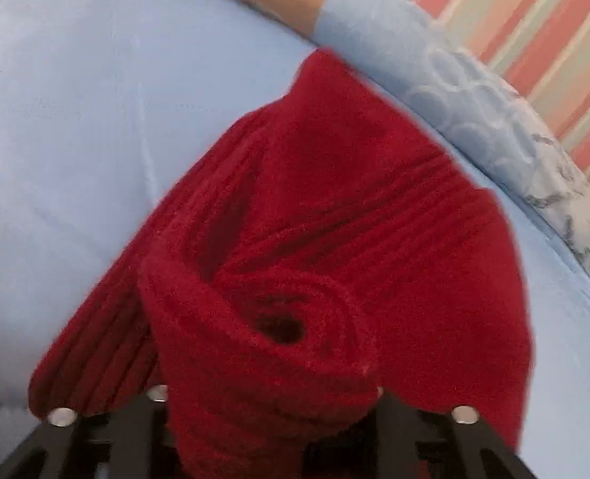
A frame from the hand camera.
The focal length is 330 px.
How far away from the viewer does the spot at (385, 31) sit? About 46.2 centimetres.
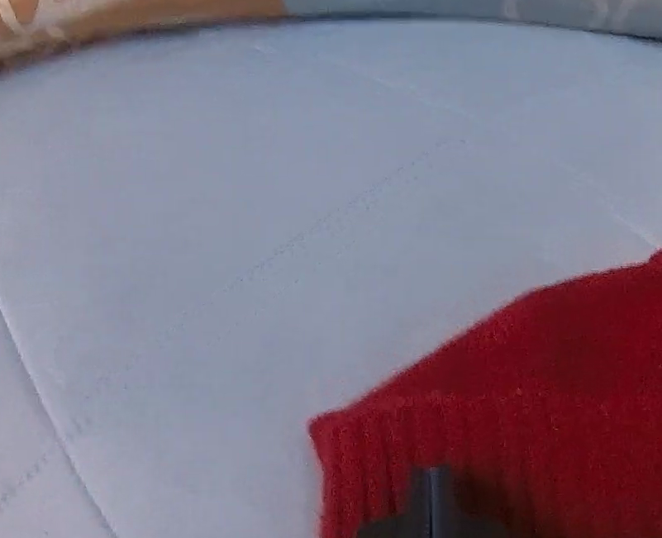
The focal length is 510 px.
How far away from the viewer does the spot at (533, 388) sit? About 15.2 centimetres.
